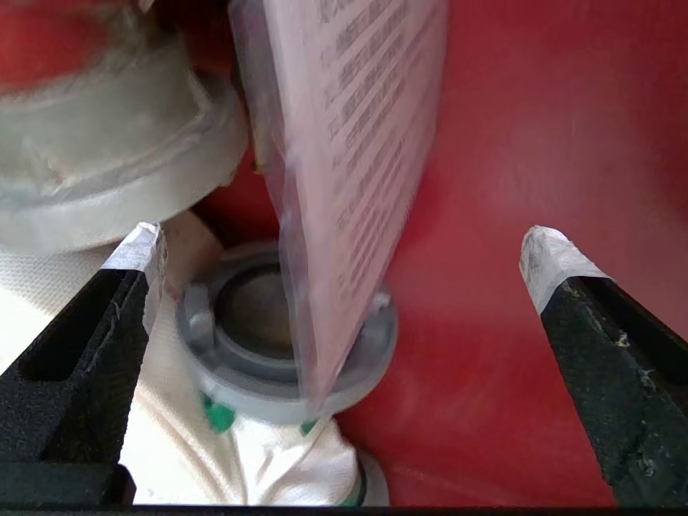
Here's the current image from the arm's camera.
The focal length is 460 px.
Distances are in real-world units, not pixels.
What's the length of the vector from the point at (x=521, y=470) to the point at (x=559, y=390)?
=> Roughly 0.104 metres in a straight line.
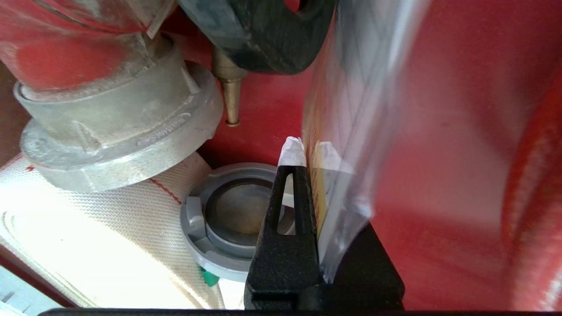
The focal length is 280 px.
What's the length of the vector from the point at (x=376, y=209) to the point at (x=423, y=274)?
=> Roughly 0.111 metres in a straight line.
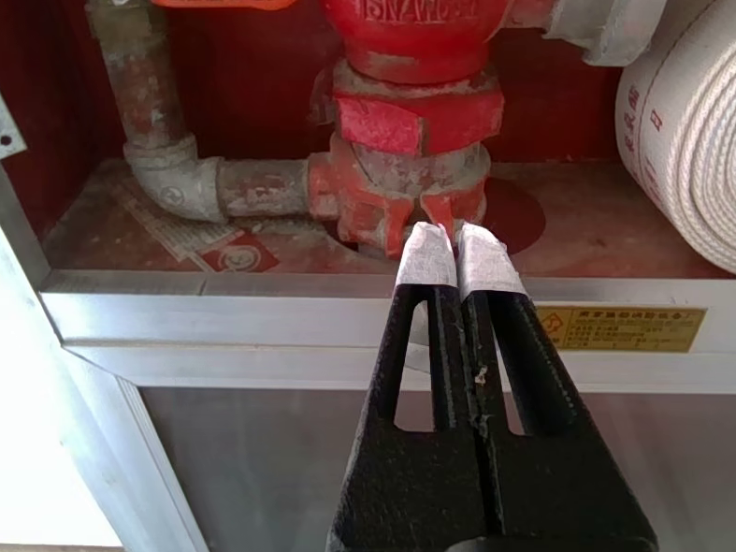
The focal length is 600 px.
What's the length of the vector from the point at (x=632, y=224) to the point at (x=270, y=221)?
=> Roughly 0.254 metres in a straight line.
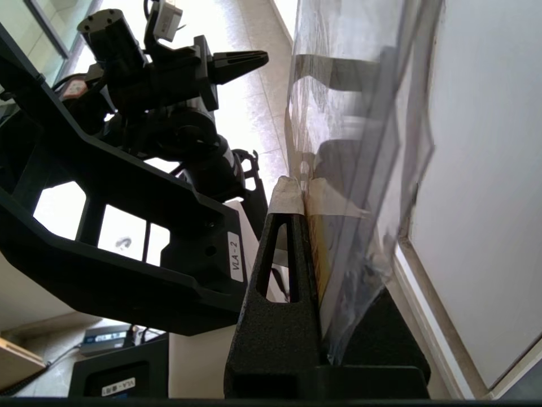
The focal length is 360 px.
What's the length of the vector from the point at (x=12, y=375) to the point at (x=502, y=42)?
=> Roughly 1.815 metres in a straight line.
